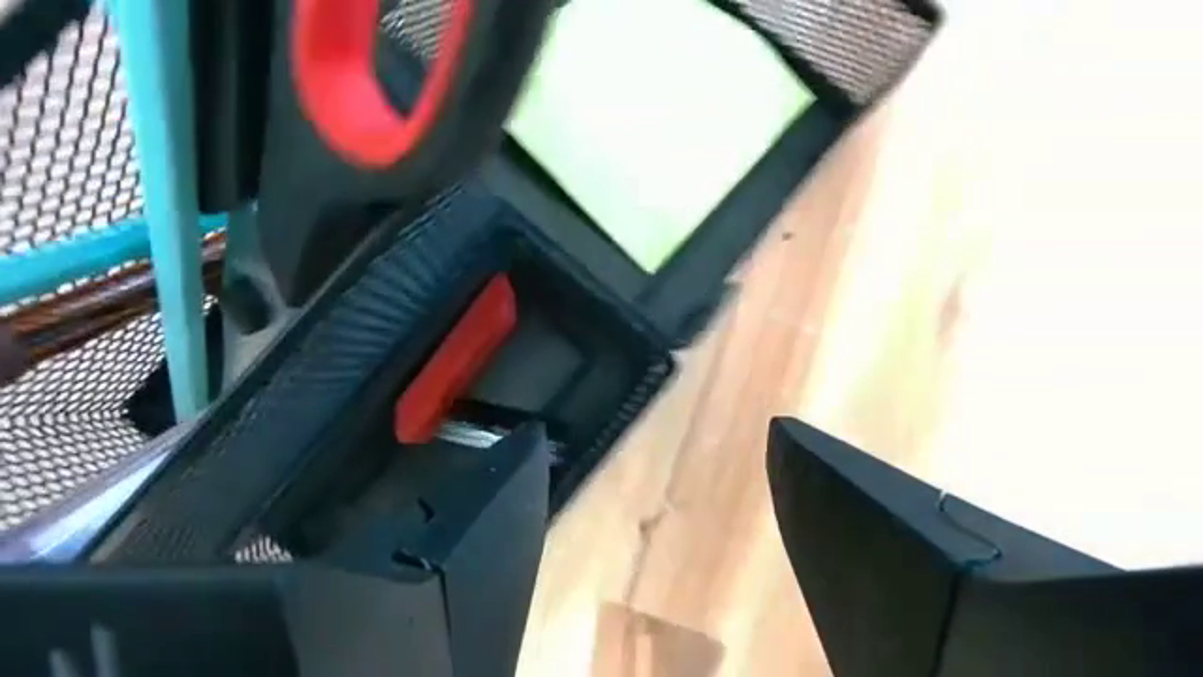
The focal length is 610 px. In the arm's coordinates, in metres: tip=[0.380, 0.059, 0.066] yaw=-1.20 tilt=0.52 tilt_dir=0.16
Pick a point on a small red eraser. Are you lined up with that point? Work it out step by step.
Small red eraser: at (455, 352)
Spot straight below the gripper: (613, 446)
Gap right in the picture ~ -0.045 m
Gap up in the picture ~ 0.026 m
Picture right, in the arm's axes = (cos(yaw), sin(yaw)) = (cos(-1.20), sin(-1.20)) = (0.362, -0.932)
Picture up, in the arm's axes = (-sin(yaw), cos(yaw)) = (0.932, 0.362)
Move = gap right * picture right + gap up * picture up = -0.045 * (0.362, -0.932) + 0.026 * (0.932, 0.362) = (0.008, 0.051) m
New position = tip + move = (0.380, 0.059) + (0.008, 0.051) = (0.388, 0.110) m
Distance to move = sqrt(0.008**2 + 0.051**2) = 0.052 m
Lined up (within 0.02 m)? 0.052 >= 0.02, so no
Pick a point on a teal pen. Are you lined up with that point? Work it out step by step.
Teal pen: at (179, 207)
Spot straight below the gripper: (613, 446)
Gap right in the picture ~ -0.078 m
Gap up in the picture ~ 0.038 m
Picture right, in the arm's axes = (cos(yaw), sin(yaw)) = (cos(-1.20), sin(-1.20)) = (0.362, -0.932)
Picture up, in the arm's axes = (-sin(yaw), cos(yaw)) = (0.932, 0.362)
Move = gap right * picture right + gap up * picture up = -0.078 * (0.362, -0.932) + 0.038 * (0.932, 0.362) = (0.007, 0.086) m
New position = tip + move = (0.380, 0.059) + (0.007, 0.086) = (0.387, 0.145) m
Distance to move = sqrt(0.007**2 + 0.086**2) = 0.086 m
Lined up (within 0.02 m)? 0.086 >= 0.02, so no
